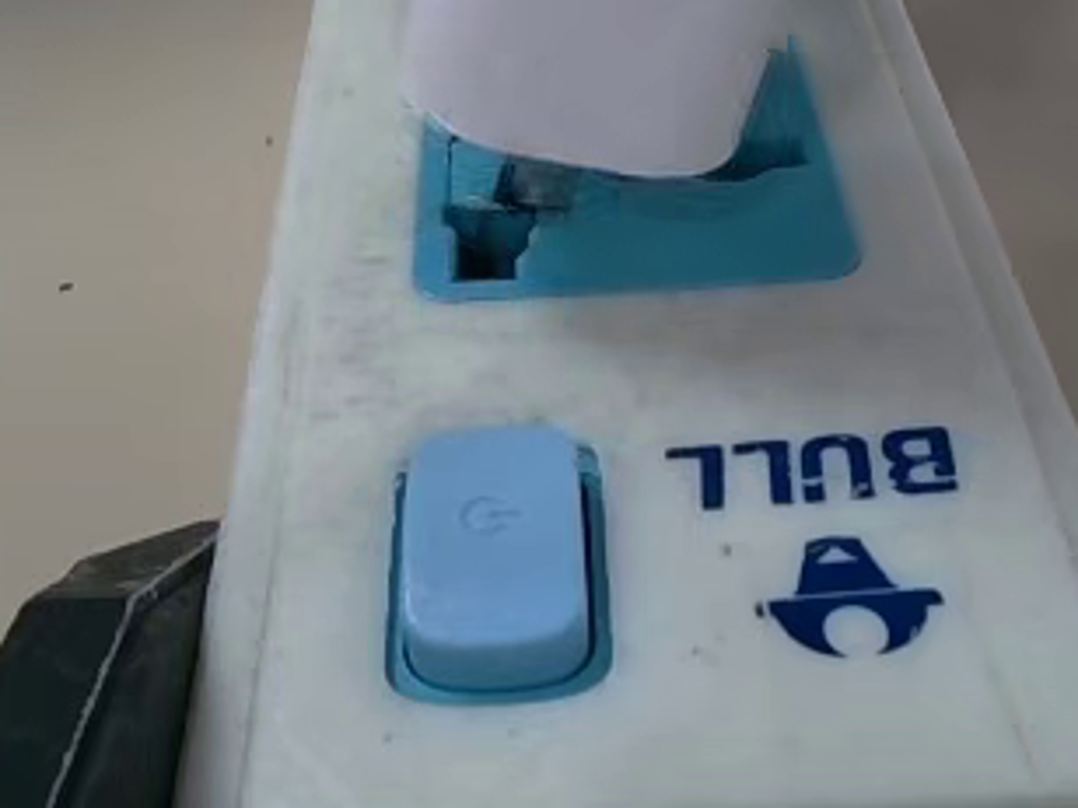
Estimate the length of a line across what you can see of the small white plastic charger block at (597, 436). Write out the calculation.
True size ≈ 5.4 cm
Opposite edges: (210, 591), (1006, 273)
Apparent size = √((1006 − 210)² + (591 − 273)²) = 857 px
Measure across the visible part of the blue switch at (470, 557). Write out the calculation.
True size ≈ 1.1 cm
Opposite edges: (397, 557), (589, 557)
Apparent size = 589 − 397 = 192 px
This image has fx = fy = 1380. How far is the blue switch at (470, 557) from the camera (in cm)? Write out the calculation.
Distance = focal length × true size ÷ apparent size = 1380 × 1.1 ÷ 192 = 7.9 cm
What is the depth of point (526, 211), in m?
0.094
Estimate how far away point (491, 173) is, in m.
0.098
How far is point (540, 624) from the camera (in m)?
0.073
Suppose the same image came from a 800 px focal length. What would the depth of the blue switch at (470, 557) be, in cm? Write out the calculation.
Distance = focal length × true size ÷ apparent size = 800 × 1.1 ÷ 192 = 4.6 cm
